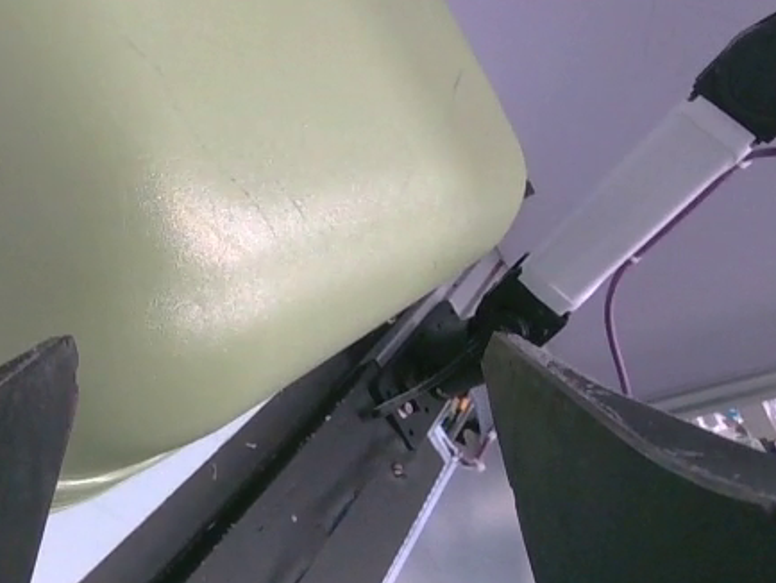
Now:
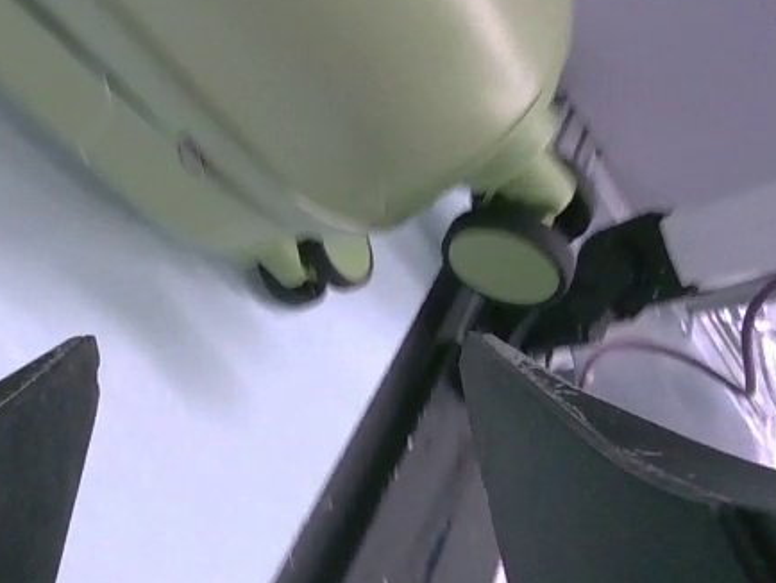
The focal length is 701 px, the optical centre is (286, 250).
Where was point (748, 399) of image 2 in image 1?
hidden
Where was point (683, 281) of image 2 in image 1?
[559, 312]
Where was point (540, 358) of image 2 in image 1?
[447, 393]
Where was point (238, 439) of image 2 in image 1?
hidden
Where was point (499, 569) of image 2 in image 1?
[397, 553]
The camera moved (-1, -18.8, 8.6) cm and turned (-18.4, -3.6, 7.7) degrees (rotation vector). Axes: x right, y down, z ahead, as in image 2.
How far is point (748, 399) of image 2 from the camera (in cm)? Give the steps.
In image 1: hidden, so can't triangulate
Depth ≈ 87.1 cm
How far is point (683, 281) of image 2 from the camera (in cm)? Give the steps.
In image 1: (559, 312)
Lens distortion: small
With the camera's turn undone = (559, 312) rotated by (18.4, 3.6, -7.7) degrees = (612, 40)
Disparity in y = 40 - 281 = -241 px
Pixels from centre = 40 - 250 = -210 px
Depth = (focal length · move down - pixels from centre · move ahead) / disparity = (701 · (-18.8) - (-210) · 8.6) / (-241) = (-13178.8 - (-1806)) / (-241) = -11372.8 / (-241) = 47.2 cm
